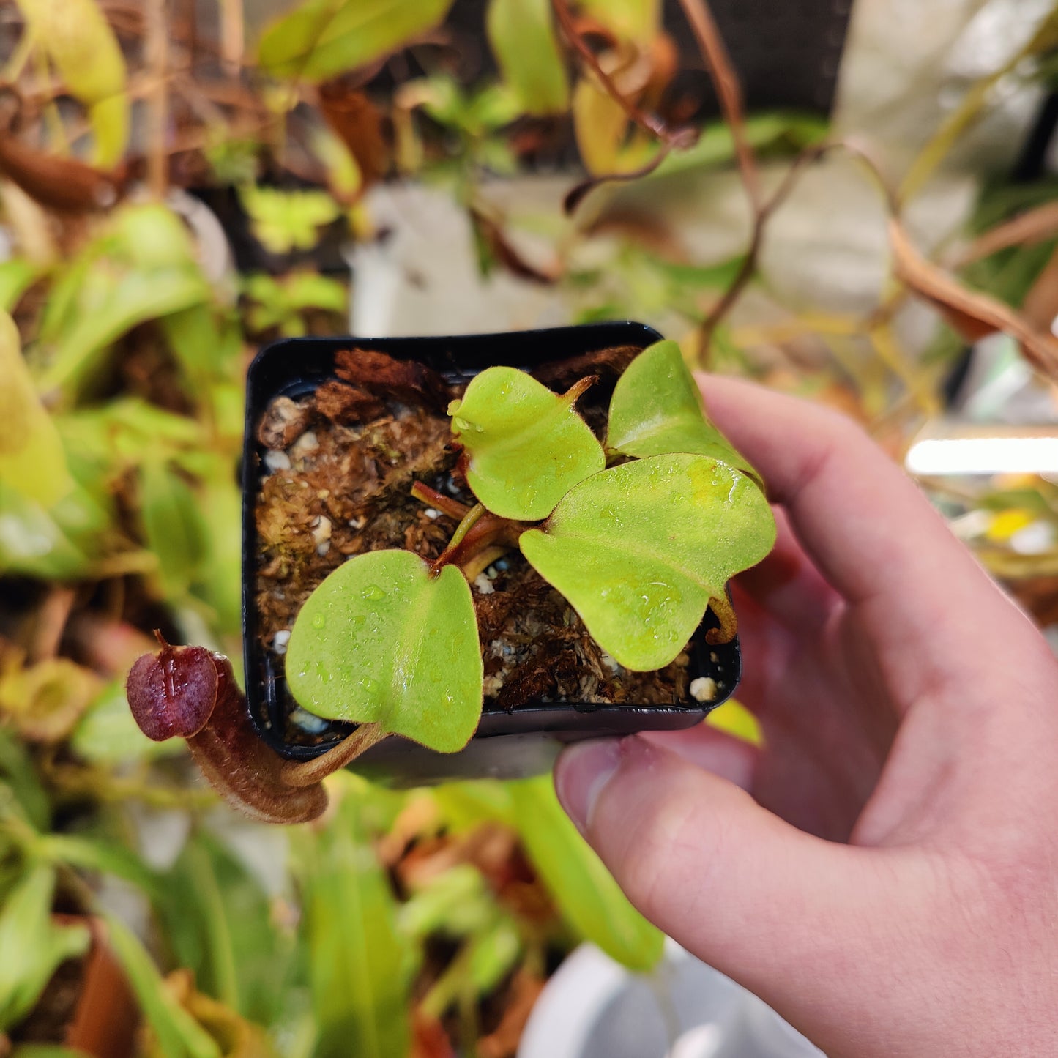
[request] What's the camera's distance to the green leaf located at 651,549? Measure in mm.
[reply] 122
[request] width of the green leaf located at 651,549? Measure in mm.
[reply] 29
